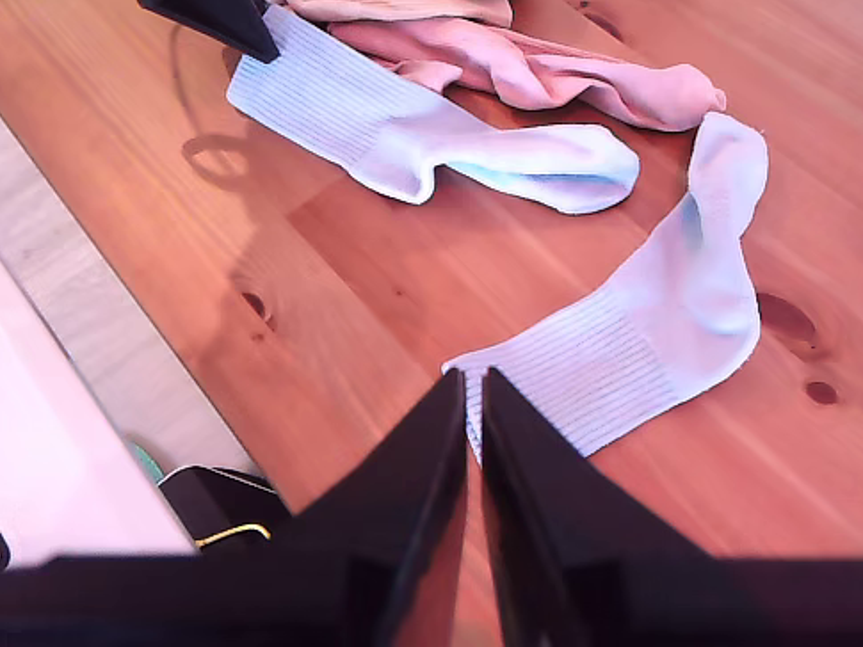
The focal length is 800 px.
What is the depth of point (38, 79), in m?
0.506
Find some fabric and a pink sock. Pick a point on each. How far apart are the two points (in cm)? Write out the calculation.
Fabric: pixel (387, 130), depth ~ 46.1 cm
Pink sock: pixel (532, 73), depth ~ 46.3 cm
Difference across the image ~ 9.0 cm
Depth difference = 46.3 - 46.1 = 0.2 cm
Distance = sqrt(difference across the image**2 + depth difference**2) = sqrt(9.0**2 + 0.2**2) = 9.0 cm
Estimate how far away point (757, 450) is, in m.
0.367
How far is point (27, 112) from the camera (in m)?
0.491
